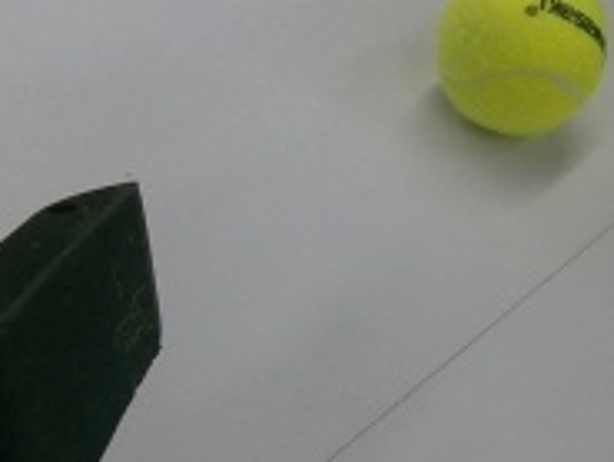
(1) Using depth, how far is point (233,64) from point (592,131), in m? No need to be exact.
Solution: It's about 0.15 metres.
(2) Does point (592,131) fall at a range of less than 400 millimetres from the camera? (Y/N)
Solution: Y
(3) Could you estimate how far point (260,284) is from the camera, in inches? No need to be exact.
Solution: 9 inches from the camera.
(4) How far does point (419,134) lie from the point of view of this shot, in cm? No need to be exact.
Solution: Around 29 centimetres.
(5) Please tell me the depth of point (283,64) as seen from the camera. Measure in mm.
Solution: Somewhere near 310 millimetres.
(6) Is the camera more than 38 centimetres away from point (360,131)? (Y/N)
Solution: N
